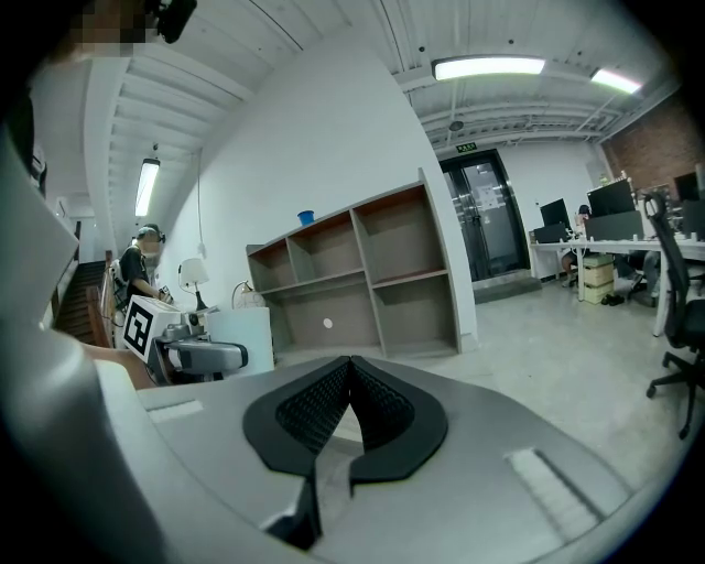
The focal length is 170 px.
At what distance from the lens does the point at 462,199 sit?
2647 mm

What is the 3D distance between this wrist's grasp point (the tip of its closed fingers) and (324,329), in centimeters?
75.1

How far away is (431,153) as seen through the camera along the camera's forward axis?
516mm

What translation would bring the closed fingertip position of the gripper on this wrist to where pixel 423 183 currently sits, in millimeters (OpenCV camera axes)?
(216, -336, 332)

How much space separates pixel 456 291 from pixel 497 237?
10.066ft

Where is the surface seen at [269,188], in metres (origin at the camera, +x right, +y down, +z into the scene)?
(-0.493, -0.522, 0.847)

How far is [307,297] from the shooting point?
2.704 feet

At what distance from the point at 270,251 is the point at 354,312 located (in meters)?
0.54

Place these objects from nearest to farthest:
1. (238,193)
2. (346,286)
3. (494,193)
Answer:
(346,286), (238,193), (494,193)

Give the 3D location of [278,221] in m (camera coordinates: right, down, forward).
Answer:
(-0.415, -0.308, 0.845)

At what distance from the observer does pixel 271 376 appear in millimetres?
70

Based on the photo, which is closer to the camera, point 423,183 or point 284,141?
point 423,183

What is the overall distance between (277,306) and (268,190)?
68.8cm

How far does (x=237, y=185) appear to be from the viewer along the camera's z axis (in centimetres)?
97.6

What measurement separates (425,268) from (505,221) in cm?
324.4

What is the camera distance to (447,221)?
53.9 cm

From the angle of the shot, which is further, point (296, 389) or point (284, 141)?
point (284, 141)

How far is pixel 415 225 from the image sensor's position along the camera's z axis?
1.914ft

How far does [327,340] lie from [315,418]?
0.80m

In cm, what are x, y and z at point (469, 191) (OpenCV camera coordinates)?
(218.4, -163.2, 254.6)

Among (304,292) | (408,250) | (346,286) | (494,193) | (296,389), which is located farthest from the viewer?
(494,193)

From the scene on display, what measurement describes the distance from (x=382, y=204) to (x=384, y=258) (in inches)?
8.06

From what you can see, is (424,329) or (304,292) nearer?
(424,329)

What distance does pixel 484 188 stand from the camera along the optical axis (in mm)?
2429

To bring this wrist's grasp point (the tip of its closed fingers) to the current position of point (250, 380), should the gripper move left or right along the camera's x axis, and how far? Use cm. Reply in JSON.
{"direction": "left", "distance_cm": 4.0}

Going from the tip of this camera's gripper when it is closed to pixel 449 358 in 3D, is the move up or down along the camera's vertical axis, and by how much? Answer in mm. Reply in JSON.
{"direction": "down", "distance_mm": 204}

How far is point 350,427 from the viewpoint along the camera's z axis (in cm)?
30.2
